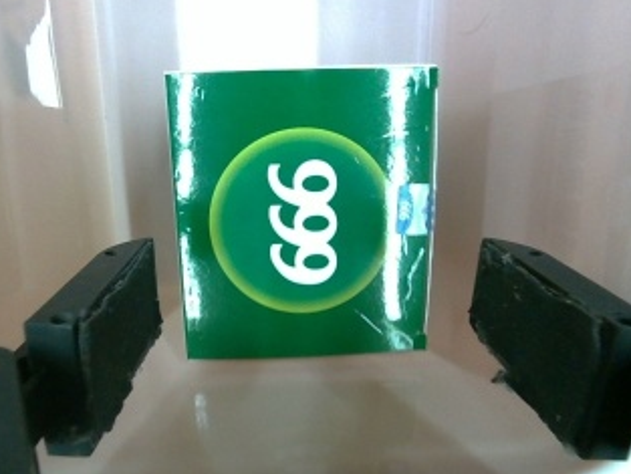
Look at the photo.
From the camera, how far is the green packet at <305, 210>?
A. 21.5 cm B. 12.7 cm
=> B
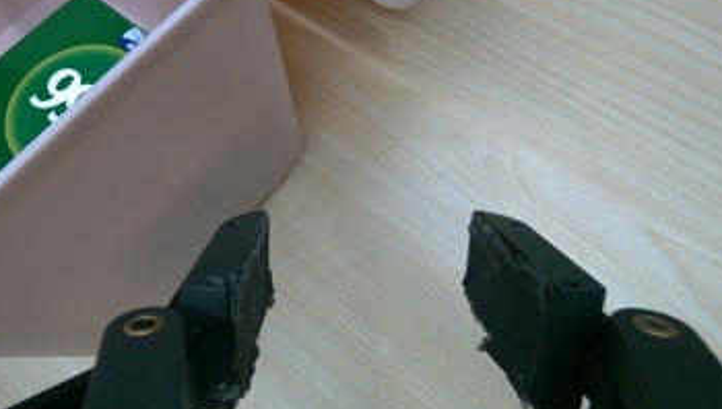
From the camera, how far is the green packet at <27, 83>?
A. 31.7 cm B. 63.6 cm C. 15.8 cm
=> C
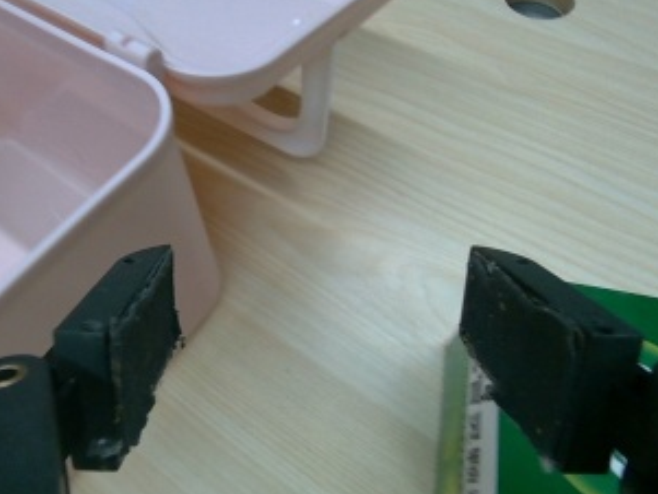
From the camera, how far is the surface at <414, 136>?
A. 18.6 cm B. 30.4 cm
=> B
